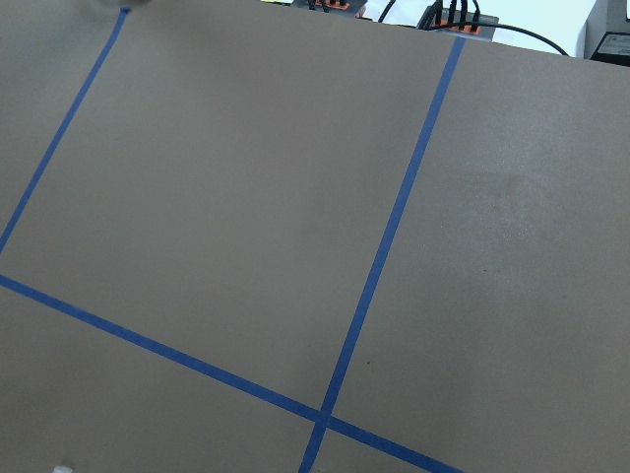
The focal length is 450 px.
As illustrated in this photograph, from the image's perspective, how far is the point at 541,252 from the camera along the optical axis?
0.397 metres

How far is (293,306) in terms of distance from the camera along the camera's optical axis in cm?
42.1

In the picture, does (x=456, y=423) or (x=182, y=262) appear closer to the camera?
(x=456, y=423)

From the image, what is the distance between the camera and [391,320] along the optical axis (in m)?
0.402

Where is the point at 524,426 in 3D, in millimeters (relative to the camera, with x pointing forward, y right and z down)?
(360, 166, 152)

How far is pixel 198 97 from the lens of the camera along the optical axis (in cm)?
51.0

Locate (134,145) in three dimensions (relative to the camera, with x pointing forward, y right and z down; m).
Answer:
(0.506, -0.202, -0.100)

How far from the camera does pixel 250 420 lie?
0.397 m

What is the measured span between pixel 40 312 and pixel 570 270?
507 millimetres

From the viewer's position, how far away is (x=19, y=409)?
0.437 m

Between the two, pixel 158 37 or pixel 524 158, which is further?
pixel 158 37

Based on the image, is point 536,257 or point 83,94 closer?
point 536,257

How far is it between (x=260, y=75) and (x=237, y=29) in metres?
0.074

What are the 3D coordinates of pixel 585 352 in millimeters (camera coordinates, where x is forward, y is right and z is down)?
(368, 219, 95)

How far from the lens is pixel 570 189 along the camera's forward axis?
409 mm

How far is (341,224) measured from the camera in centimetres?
43.7

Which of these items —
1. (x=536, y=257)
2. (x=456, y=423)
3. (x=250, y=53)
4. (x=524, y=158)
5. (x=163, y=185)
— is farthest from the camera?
(x=250, y=53)

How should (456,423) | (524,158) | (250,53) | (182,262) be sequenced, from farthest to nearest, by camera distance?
(250,53), (182,262), (524,158), (456,423)

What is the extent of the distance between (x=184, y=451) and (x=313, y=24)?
18.00 inches

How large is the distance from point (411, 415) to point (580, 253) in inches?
7.88

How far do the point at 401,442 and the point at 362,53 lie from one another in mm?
384

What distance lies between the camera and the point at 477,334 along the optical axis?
0.386 meters
